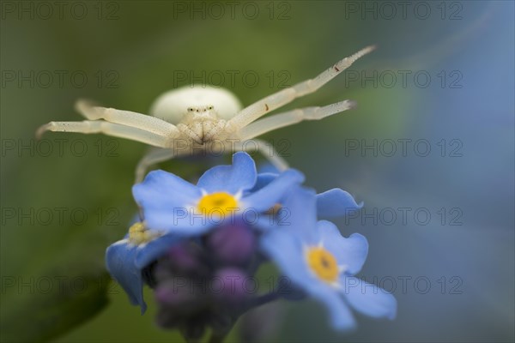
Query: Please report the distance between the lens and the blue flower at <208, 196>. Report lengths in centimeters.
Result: around 6.0cm
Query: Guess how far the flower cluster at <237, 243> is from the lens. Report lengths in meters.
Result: around 0.055m
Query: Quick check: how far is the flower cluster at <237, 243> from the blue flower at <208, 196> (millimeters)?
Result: around 5mm
